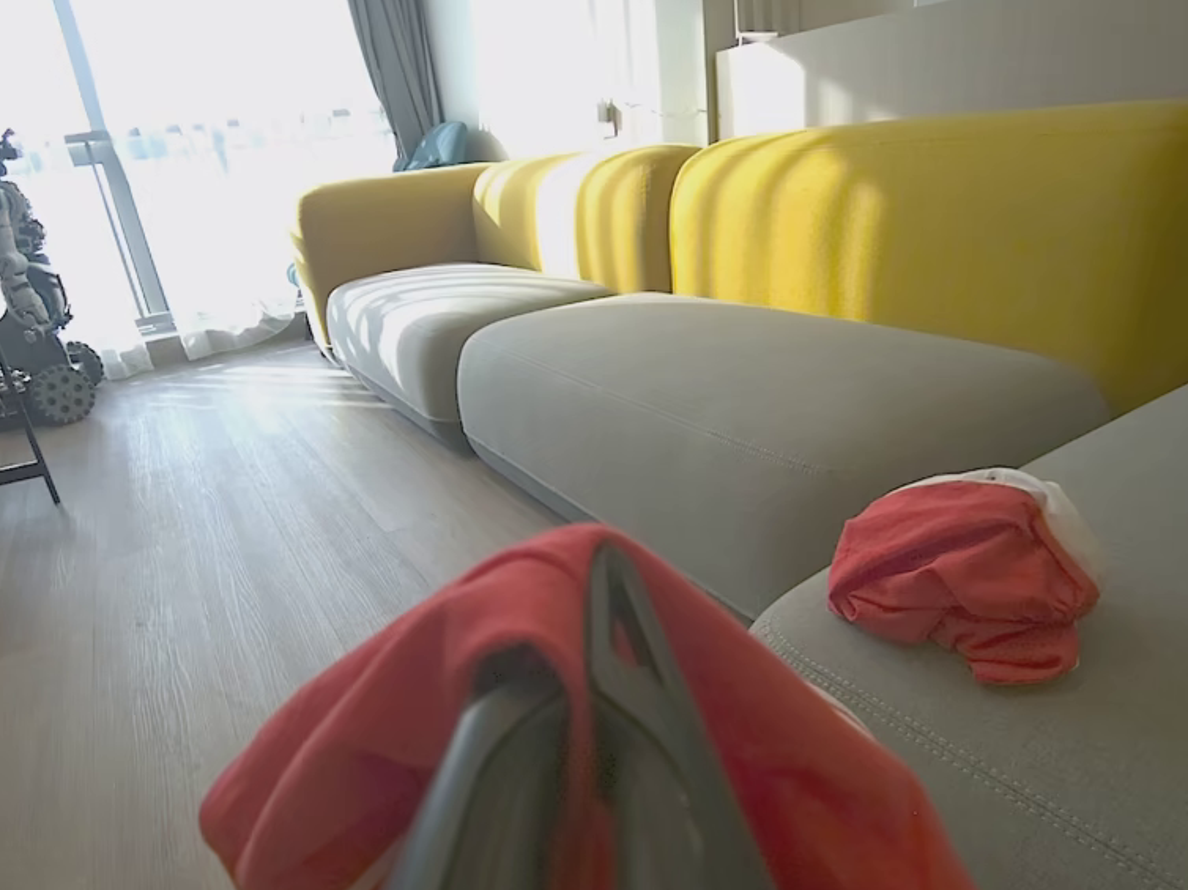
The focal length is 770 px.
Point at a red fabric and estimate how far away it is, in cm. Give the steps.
Pixel: (958, 574)
Endpoints: (939, 644), (1008, 486)
Span in the image = √((1008 - 939)² + (644 - 486)²) = 172 px
Physical span ≈ 11.4 cm
Depth = focal length · physical span / span in the image = 770 · 11.4 / 172 = 51.0 cm
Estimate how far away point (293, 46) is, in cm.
336.6
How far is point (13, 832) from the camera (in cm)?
95.3
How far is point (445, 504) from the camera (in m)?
1.70
